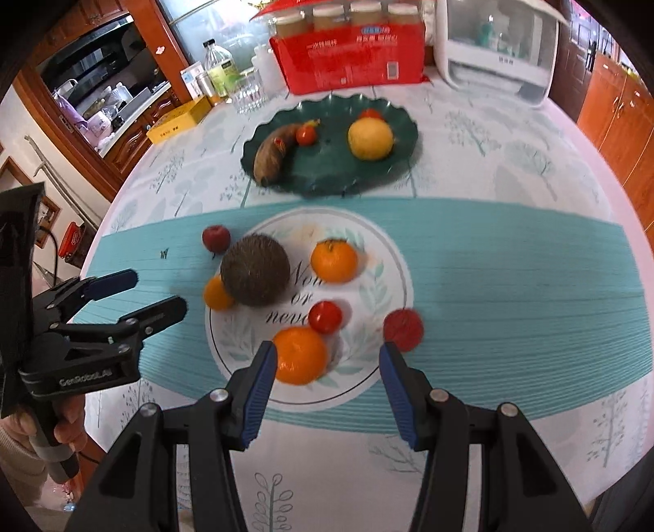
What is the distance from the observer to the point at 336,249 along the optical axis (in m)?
0.20

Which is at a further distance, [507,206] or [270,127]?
[270,127]

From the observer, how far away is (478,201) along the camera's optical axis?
0.23 m

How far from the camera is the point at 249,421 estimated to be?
0.07m

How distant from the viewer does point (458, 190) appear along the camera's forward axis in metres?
0.24

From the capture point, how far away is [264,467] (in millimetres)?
168

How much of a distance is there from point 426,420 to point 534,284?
0.696 feet

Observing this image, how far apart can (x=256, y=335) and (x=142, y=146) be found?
5.434 feet

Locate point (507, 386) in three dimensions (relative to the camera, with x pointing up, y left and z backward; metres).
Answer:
(-0.089, -0.152, -0.157)

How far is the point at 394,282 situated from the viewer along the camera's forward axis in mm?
216

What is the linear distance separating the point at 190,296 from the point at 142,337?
0.485 ft

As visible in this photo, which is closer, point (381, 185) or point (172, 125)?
point (381, 185)

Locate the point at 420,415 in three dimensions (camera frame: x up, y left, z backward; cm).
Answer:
(-4.3, -3.0, -6.9)

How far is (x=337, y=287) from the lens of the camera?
8.84 inches

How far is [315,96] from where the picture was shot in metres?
0.40

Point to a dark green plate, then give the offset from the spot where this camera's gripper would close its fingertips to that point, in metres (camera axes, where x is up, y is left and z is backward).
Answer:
(327, 172), offset (0.169, 0.002, -0.154)

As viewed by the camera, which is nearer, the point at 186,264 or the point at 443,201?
the point at 443,201

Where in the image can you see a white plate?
[368, 282]

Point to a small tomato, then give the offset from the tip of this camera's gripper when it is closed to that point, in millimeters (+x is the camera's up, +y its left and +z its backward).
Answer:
[325, 316], offset (9, 3, -65)

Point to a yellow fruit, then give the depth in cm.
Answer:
(369, 138), 24.3 cm

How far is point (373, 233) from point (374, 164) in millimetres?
96

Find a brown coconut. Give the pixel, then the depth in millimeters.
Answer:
(255,270), 190 millimeters
